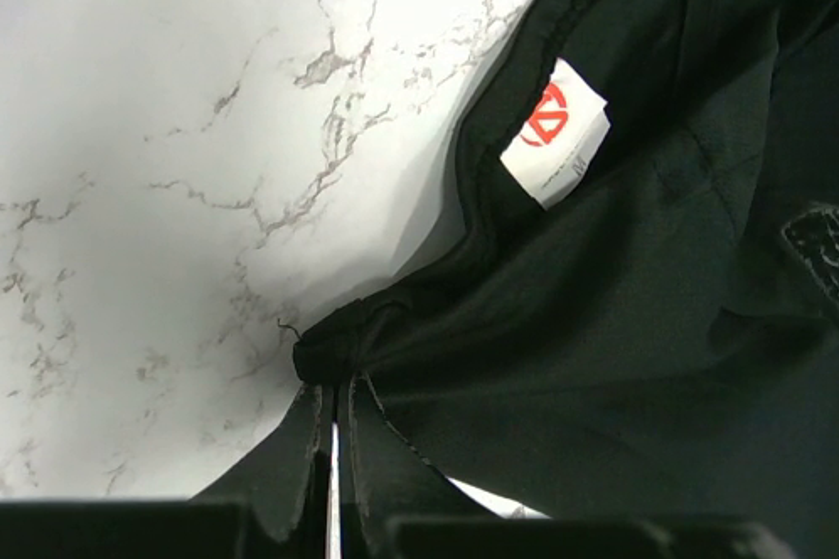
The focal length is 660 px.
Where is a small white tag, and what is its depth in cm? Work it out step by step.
Position in the image: (548, 159)
Opposite edges: (527, 191), (589, 87)
Apparent size = √((589 - 527)² + (191 - 87)²) = 121 px
Physical size ≈ 3.0 cm
Depth = focal length × physical size / apparent size = 660 × 3.0 / 121 = 16.4 cm
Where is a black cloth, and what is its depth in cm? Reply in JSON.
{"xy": [646, 346], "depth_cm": 18.5}
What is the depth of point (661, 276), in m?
0.179
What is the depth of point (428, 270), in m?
0.158
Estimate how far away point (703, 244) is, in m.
0.186
